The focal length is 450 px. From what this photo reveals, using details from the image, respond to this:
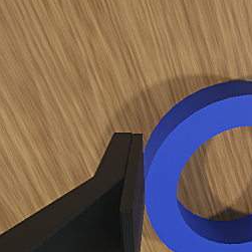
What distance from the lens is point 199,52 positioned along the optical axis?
239 millimetres

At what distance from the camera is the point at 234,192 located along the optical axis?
0.903 ft

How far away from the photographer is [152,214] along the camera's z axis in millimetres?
248

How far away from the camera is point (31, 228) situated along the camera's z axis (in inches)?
3.25

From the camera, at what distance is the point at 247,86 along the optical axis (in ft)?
0.779

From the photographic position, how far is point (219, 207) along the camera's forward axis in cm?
27.9

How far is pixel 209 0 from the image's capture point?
229mm

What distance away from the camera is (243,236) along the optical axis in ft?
0.874

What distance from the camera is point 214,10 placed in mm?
231
